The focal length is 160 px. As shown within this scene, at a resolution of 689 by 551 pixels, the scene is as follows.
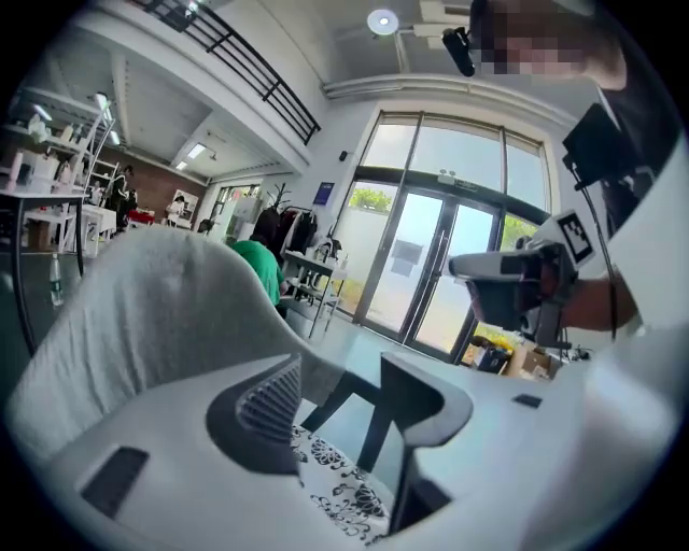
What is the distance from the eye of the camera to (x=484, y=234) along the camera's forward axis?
6.412 ft

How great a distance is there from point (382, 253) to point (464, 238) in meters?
1.284

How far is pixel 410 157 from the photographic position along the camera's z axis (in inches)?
95.69

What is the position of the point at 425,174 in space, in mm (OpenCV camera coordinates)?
(1404, -1709, 2303)

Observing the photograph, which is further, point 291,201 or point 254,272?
point 291,201

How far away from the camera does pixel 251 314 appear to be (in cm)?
27.7

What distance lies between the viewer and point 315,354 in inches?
11.52

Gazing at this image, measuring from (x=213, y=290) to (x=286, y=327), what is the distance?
15.2cm

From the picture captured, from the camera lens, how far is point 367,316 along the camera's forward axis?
2.518 metres

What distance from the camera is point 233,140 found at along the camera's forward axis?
2.461m

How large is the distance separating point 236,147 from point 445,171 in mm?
4320

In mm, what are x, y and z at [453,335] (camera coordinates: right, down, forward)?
(1613, 850, 2016)

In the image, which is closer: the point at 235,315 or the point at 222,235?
the point at 235,315

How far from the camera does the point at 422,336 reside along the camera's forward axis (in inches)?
86.55

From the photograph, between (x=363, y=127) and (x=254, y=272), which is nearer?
(x=254, y=272)

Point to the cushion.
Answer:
(345,500)

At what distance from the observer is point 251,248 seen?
1.212 meters

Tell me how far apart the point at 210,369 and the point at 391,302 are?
2.410 metres
